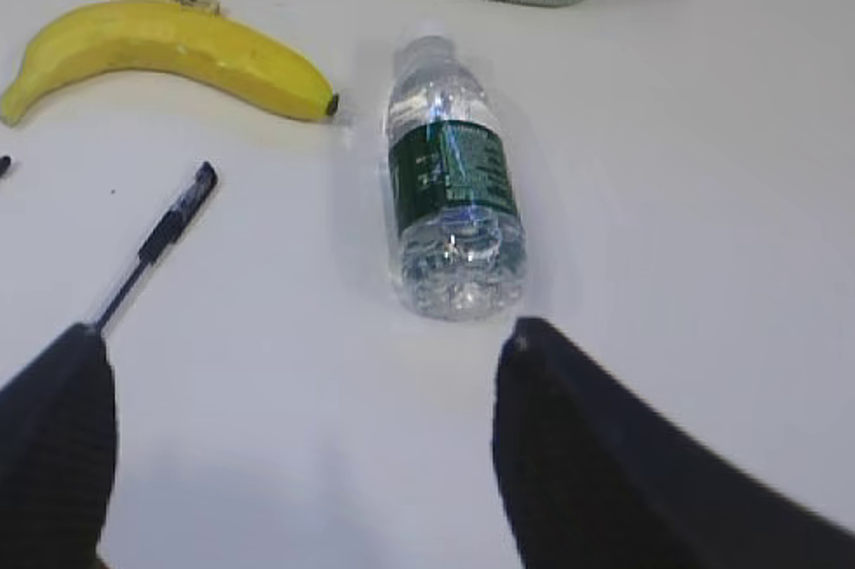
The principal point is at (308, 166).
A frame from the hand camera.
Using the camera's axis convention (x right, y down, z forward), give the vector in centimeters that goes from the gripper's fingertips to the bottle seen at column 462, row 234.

[7.2, 0.6, 26.8]

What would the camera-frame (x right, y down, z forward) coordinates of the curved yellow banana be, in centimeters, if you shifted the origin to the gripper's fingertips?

[-8.1, -10.1, 38.2]

